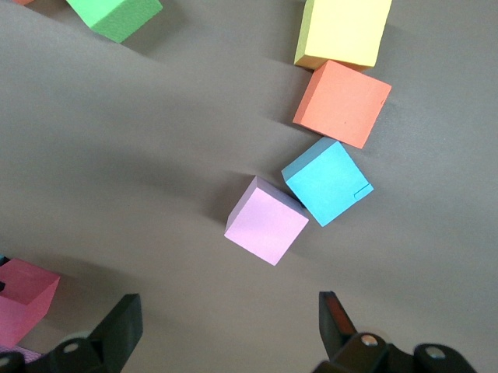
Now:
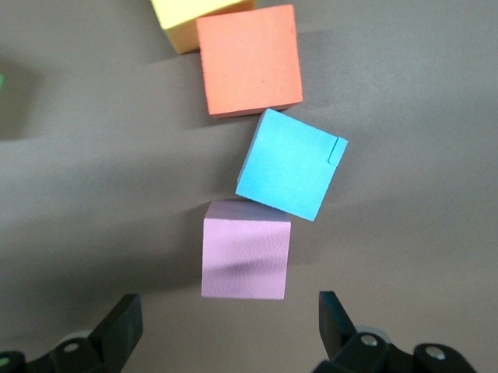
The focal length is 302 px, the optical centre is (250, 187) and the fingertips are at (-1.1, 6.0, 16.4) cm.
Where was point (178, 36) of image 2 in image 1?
[307, 59]
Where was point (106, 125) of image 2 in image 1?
[213, 82]
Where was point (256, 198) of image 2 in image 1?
[296, 193]
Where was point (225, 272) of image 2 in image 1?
[247, 228]
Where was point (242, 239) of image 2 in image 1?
[272, 214]
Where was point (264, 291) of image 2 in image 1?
[266, 254]
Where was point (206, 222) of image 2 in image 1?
[256, 190]
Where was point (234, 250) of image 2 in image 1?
[263, 218]
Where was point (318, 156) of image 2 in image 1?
[350, 188]
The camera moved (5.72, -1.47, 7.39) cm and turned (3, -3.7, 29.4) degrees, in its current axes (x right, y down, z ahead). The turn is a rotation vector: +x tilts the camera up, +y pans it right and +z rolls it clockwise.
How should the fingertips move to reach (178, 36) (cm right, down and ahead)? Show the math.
Same point in image 1: (307, 59)
Lens distortion: small
With the camera's turn undone = (307, 59) rotated by (-3, 3.7, -29.4) degrees = (259, 60)
Shift in x = 259 - 178 = 81 px
Pixels from centre = 259 - 250 = 9 px
Depth = (focal length × move right - pixels from centre × move ahead) / shift = (302 × 5.72 - 9 × 7.39) / 81 = (1727.44 - 66.51) / 81 = 1660.93 / 81 = 20.5 cm
Right of the camera ≈ -4.9 cm
Down from the camera ≈ -10.4 cm
From the fingertips = (right, down, depth) - fingertips = (-4.9, -10.4, 20.5) - (-1.1, 6.0, 16.4) = (-3.8, -16.4, 4.1) cm
Between the fingers? no
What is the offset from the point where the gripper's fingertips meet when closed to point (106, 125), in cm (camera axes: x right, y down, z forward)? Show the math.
Same point in image 1: (213, 82)
Lens distortion: small
With the camera's turn undone = (213, 82) rotated by (-3, 3.7, -29.4) degrees = (191, 126)
Shift in x = 191 - 106 = 85 px
Pixels from centre = 191 - 250 = -59 px
Depth = (focal length × move right - pixels from centre × move ahead) / shift = (302 × 5.72 - (-59) × 7.39) / 85 = (1727.44 - (-436.01)) / 85 = 2163.45 / 85 = 25.5 cm
Right of the camera ≈ -12.3 cm
Down from the camera ≈ -5.3 cm
From the fingertips = (right, down, depth) - fingertips = (-12.3, -5.3, 25.5) - (-1.1, 6.0, 16.4) = (-11.2, -11.3, 9.1) cm
Between the fingers? no
